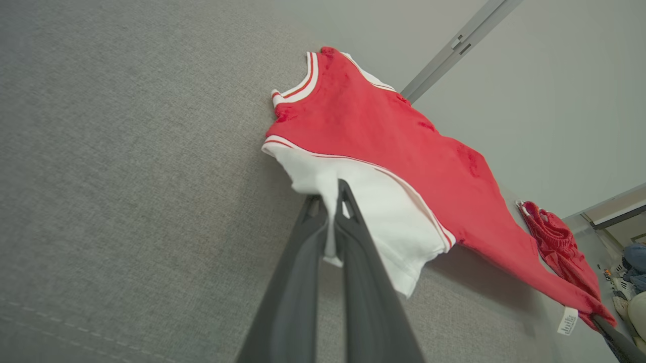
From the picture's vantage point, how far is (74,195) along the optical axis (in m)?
0.125

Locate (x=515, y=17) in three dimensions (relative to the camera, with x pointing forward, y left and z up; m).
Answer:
(0.596, -0.489, 0.390)

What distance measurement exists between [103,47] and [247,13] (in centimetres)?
18.9

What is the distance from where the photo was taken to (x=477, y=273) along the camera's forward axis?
26.1cm

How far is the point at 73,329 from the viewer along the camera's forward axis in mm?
113

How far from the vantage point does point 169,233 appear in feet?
0.460

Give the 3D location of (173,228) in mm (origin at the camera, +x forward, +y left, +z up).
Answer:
(142, 86, -32)

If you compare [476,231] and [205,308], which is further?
[476,231]

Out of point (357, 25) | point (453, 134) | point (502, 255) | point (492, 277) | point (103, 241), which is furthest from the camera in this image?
point (453, 134)

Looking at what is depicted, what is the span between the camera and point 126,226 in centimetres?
13.1

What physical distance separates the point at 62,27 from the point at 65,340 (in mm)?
201

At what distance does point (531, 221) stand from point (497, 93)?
1.514 feet

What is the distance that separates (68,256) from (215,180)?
83mm

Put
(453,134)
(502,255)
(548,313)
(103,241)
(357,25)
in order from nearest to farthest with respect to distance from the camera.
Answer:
(103,241)
(502,255)
(548,313)
(357,25)
(453,134)

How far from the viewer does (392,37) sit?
660mm

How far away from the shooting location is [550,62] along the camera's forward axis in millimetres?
649

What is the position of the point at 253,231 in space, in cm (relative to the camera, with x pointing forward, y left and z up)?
(16.4, 4.5, -3.9)

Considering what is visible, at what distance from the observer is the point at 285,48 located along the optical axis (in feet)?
1.010

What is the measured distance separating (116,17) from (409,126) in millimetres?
318

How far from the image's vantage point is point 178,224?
144mm

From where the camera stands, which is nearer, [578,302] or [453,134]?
[578,302]

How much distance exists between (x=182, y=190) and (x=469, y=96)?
83.8 centimetres

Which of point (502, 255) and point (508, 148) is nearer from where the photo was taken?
point (502, 255)
